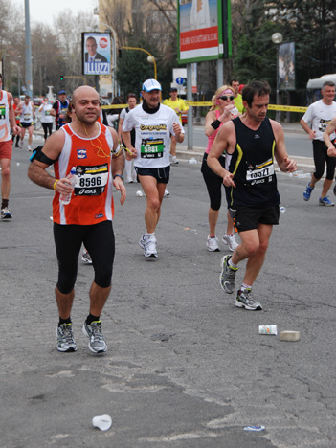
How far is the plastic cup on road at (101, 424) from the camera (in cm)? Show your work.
Edge pixels: (91, 422), (112, 422)
True size ≈ 10.1 cm
Size in pixels = 112 − 91 = 21 px
Focal length ≈ 800 px
Depth = focal length × true size ÷ size in pixels = 800 × 10.1 ÷ 21 = 384.8 cm
